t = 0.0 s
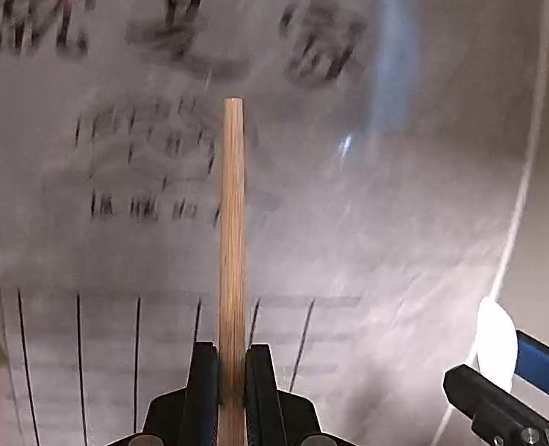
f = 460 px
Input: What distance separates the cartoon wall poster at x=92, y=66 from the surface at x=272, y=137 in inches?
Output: 4.6 inches
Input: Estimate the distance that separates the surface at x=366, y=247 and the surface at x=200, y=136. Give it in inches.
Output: 5.6 inches
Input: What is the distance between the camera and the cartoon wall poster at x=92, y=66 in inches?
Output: 9.4 inches
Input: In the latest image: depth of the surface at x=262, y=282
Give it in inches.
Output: 12.3 inches
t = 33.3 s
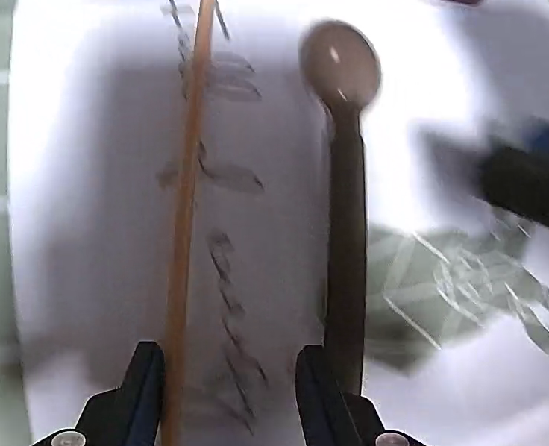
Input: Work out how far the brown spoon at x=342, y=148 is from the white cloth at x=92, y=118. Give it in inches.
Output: 3.3 inches
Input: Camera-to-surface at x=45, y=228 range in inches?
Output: 4.9 inches
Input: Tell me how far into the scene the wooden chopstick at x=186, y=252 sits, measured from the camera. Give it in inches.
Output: 5.3 inches
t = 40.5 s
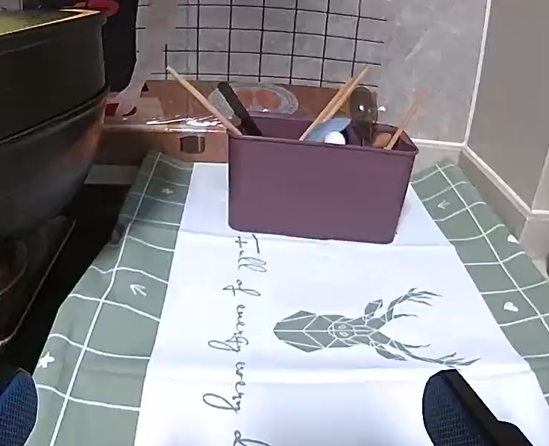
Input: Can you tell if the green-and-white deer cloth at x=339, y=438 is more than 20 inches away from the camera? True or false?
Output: False
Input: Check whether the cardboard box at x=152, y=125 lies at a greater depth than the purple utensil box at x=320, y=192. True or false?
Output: True
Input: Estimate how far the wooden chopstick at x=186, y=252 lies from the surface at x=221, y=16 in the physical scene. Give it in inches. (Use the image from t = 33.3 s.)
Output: 3.8 inches
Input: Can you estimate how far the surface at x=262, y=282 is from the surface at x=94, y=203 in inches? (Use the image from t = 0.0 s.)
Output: 4.9 inches
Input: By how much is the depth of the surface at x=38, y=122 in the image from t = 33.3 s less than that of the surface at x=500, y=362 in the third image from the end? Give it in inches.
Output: 1.2 inches
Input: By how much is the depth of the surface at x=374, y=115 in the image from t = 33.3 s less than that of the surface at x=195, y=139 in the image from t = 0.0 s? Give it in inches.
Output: 4.0 inches
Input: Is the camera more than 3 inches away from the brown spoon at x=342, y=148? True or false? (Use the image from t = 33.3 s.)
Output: True
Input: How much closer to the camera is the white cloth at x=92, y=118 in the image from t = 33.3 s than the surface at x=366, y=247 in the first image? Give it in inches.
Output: 7.4 inches
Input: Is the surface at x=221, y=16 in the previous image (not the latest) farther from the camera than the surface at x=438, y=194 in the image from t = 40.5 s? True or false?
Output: False
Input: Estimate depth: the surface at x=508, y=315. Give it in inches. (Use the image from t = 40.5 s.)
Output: 15.4 inches
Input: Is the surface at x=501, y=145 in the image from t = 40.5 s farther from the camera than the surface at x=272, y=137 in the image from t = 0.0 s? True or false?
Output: True
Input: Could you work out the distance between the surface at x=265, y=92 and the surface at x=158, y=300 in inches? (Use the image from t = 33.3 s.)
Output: 3.2 inches
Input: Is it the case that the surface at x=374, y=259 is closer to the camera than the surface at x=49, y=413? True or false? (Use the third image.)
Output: False
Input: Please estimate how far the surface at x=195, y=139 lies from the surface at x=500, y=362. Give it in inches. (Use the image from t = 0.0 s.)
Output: 8.0 inches
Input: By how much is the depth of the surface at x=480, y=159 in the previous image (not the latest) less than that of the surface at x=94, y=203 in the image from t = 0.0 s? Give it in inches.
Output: 3.6 inches
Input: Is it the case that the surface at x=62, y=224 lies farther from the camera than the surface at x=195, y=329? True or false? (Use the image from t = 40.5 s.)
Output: True
